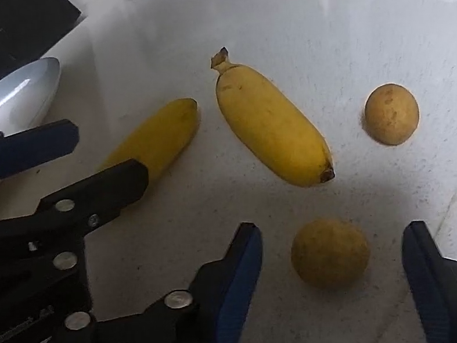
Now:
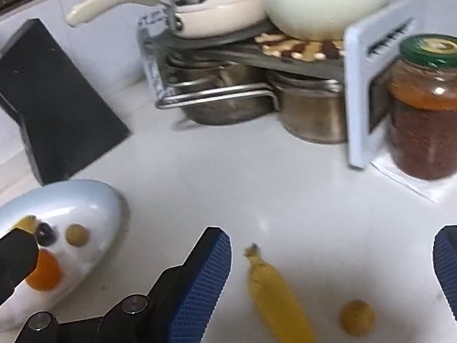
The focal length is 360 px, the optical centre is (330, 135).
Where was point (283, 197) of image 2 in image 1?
[261, 15]
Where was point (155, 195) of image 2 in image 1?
[105, 55]
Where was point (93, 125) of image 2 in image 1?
[39, 11]
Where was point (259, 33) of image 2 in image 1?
out of view
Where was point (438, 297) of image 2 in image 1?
out of view
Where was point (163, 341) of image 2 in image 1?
on the gripper
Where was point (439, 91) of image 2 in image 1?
out of view
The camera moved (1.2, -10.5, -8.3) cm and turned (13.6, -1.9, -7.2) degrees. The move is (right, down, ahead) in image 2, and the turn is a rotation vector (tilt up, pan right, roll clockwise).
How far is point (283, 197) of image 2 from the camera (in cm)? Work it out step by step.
In image 1: (261, 15)
Lens distortion: too large to triangulate
Depth by eye ≈ 38.7 cm
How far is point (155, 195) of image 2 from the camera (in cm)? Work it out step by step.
In image 1: (105, 55)
Lens distortion: too large to triangulate
Depth by eye ≈ 39.6 cm
